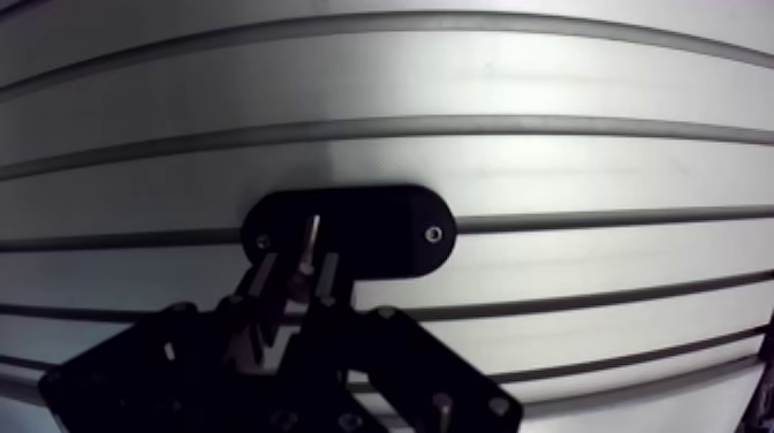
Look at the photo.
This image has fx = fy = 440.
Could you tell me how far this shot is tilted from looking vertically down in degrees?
18

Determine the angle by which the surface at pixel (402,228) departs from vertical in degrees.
85

